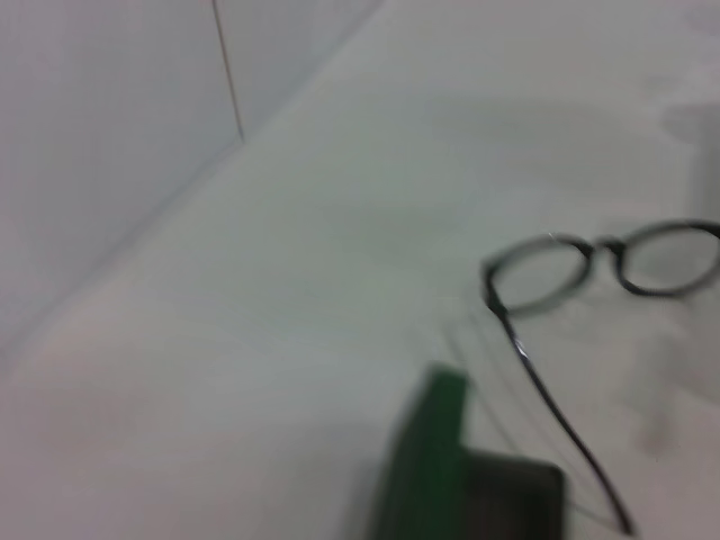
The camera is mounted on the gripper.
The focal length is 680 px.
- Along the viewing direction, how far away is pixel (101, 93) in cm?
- About 38.9 cm
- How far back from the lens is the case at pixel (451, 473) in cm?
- About 23.3 cm
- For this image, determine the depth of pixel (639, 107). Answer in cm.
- About 55.3 cm
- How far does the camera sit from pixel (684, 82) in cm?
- About 57.8 cm
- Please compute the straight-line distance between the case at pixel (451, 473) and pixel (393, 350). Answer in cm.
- About 14.6 cm
